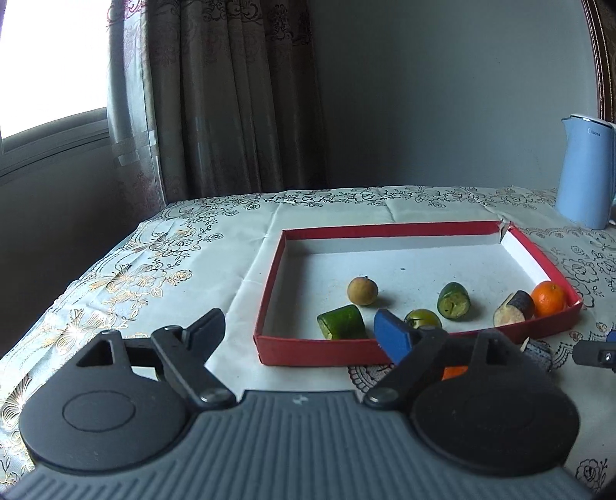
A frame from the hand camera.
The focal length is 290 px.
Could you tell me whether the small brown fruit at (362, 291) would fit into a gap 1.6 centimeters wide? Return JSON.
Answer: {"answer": false}
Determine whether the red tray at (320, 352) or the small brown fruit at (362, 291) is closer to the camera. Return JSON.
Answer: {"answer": "red tray"}
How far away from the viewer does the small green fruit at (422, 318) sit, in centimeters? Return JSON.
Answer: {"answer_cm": 19.8}
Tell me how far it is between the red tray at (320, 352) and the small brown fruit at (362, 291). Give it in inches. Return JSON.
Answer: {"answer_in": 3.2}
